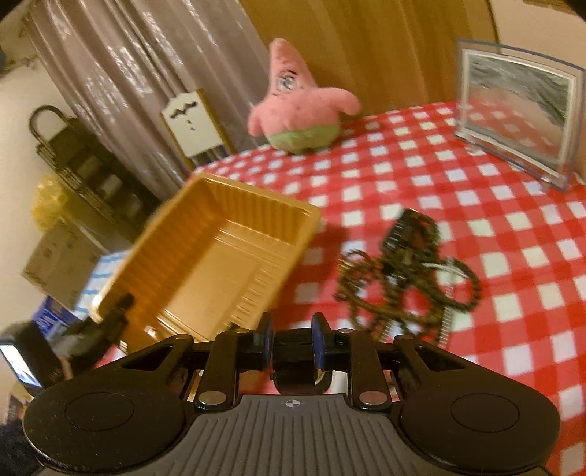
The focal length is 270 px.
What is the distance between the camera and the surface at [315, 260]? 34.7 centimetres
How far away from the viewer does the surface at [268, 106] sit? 48.8 centimetres
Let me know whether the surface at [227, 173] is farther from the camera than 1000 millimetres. No
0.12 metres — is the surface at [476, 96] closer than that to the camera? No
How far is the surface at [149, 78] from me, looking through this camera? 125.5 centimetres
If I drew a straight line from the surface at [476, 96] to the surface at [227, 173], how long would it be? 56.0 centimetres
